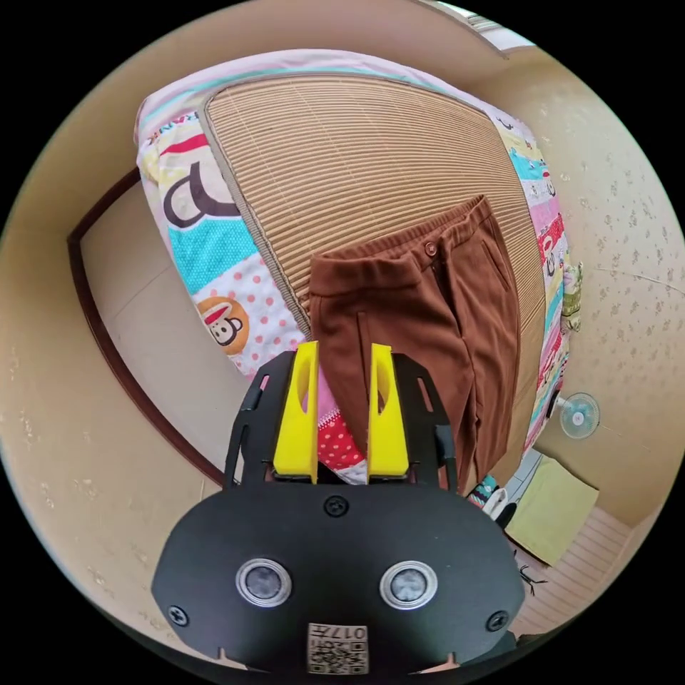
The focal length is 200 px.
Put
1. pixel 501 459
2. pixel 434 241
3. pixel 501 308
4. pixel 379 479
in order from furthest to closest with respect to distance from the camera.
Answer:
pixel 501 459 → pixel 501 308 → pixel 434 241 → pixel 379 479

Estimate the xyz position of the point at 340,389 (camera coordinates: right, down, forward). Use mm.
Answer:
(-6, 55, 275)

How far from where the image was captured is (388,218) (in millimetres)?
245

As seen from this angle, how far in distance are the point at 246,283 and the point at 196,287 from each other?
0.190 feet

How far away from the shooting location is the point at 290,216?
200 millimetres

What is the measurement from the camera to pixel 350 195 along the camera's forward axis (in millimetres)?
218

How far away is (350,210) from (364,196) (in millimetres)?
32

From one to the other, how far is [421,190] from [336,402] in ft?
1.179

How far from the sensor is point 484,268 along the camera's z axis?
33.3 cm

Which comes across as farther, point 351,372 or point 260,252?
point 351,372

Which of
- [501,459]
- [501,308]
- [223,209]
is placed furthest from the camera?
[501,459]

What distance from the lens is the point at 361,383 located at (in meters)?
0.282

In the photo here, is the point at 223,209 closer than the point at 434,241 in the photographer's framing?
Yes

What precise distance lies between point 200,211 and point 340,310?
0.207 metres

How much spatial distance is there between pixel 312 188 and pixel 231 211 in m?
0.101

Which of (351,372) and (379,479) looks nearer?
(379,479)

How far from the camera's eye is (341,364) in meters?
0.267

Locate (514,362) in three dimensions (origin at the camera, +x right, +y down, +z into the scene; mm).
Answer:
(518, 37, 486)

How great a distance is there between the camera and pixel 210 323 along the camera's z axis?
202mm

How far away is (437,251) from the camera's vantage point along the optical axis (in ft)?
0.892

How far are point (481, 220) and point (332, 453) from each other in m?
0.516

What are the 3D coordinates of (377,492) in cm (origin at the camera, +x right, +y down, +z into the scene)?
(1.0, 4.1, 4.9)

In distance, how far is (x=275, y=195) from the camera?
187 mm
